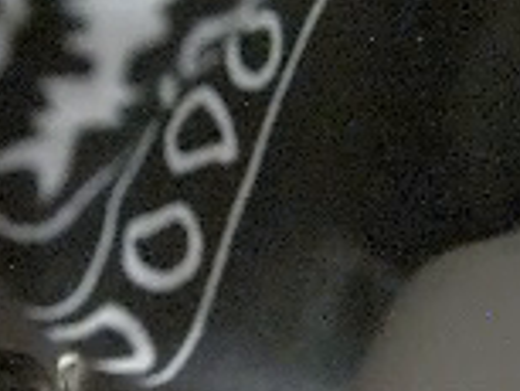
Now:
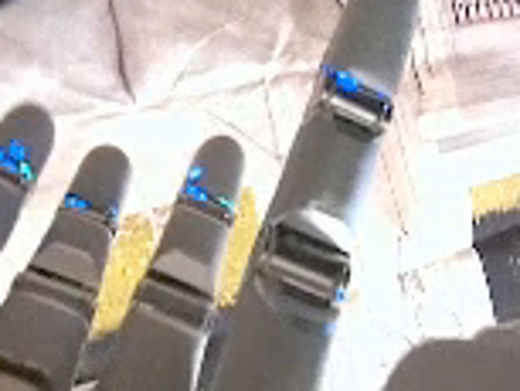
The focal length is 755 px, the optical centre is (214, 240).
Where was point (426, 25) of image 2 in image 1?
out of view
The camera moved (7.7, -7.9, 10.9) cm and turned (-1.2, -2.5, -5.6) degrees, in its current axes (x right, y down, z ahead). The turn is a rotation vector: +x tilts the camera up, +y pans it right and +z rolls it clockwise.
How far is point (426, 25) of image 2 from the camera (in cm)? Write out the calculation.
Match in image 1: out of view, so can't triangulate
Estimated depth ≈ 60.7 cm
